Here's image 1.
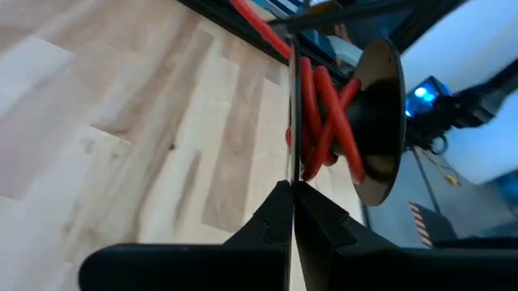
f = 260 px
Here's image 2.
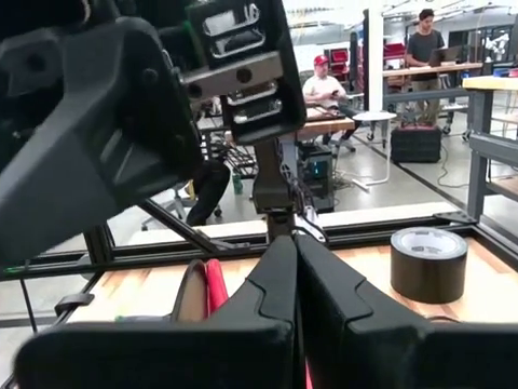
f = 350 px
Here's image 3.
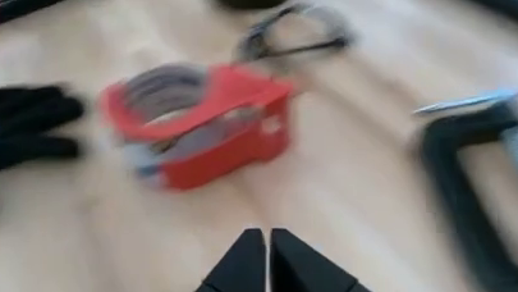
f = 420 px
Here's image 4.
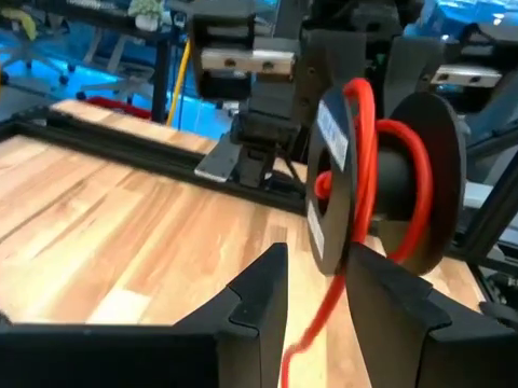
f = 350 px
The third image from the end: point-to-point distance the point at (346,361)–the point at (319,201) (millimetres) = 2839
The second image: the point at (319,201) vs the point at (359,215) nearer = point at (359,215)
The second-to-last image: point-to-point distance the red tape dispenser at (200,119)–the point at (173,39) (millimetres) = 200
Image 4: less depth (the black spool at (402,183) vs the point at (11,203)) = black spool at (402,183)
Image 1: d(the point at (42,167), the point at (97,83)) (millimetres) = 109
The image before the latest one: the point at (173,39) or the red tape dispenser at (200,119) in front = red tape dispenser at (200,119)
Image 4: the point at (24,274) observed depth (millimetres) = 341
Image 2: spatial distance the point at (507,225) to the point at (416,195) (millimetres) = 753
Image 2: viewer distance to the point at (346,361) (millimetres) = 62
